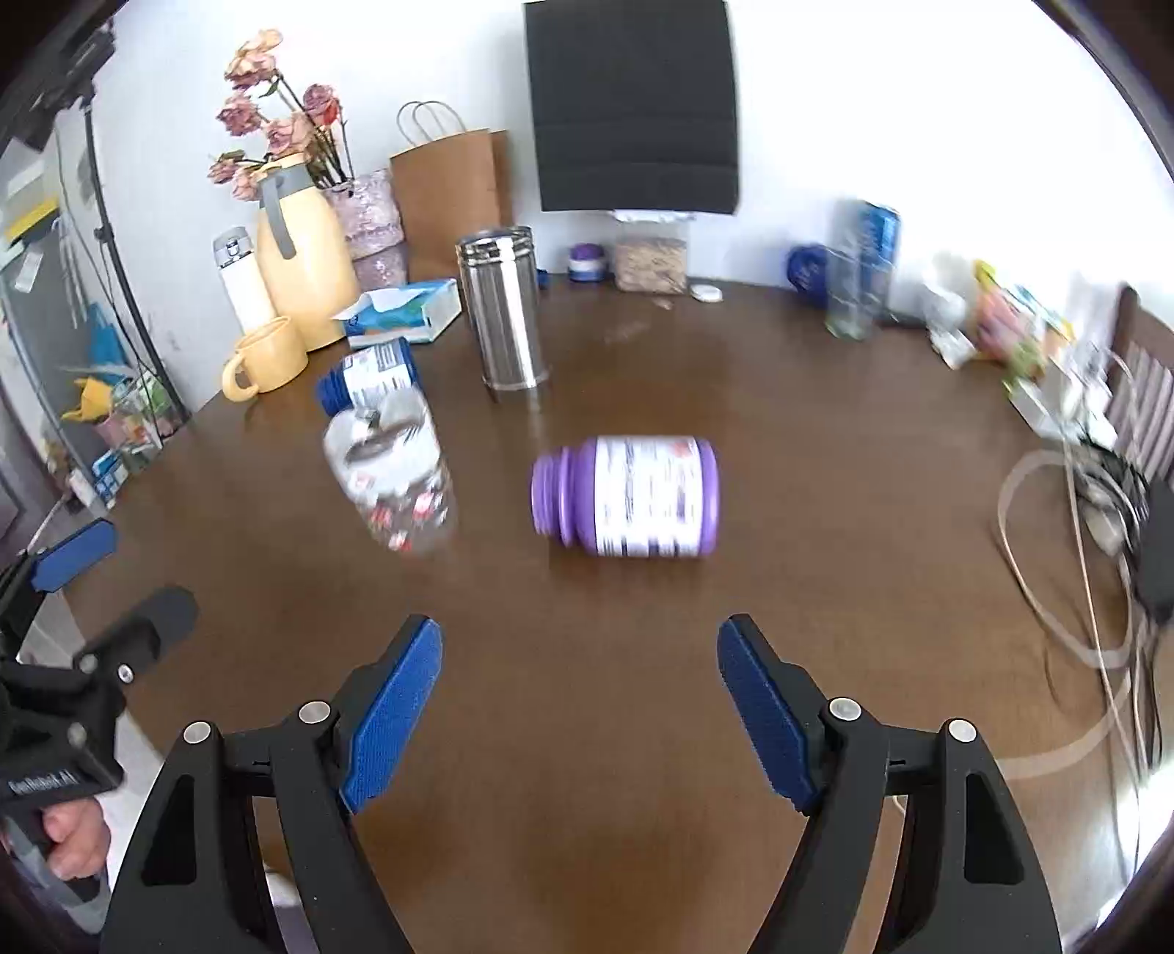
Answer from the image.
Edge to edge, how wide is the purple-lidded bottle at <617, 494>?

It measures about 65 millimetres.

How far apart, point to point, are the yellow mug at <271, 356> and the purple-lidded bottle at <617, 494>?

roughly 523 millimetres

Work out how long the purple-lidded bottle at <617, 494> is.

Roughly 101 millimetres.

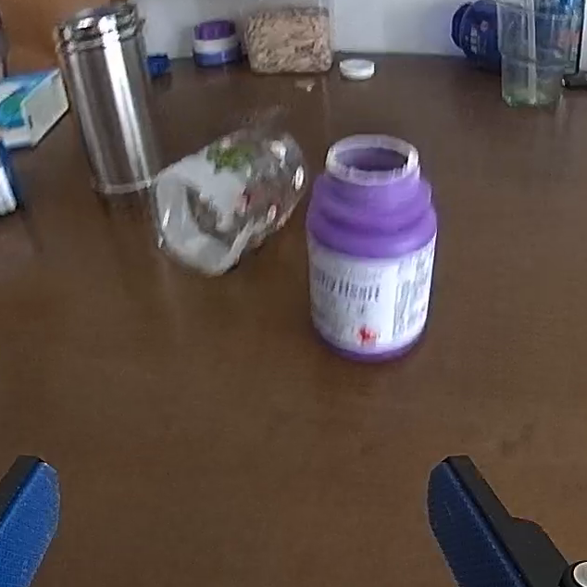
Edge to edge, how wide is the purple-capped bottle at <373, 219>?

It measures about 58 millimetres.

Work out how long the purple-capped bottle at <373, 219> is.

Roughly 109 millimetres.

